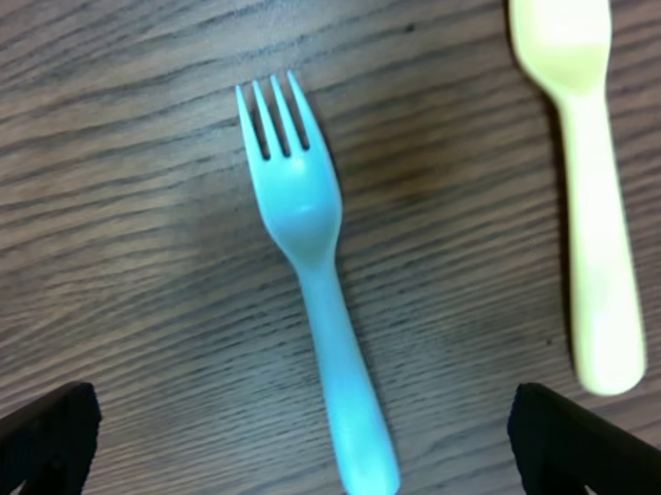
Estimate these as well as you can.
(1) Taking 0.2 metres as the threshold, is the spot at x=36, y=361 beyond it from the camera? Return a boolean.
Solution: False
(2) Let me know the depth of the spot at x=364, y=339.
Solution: 0.160 metres
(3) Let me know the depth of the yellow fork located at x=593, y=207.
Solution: 0.138 metres
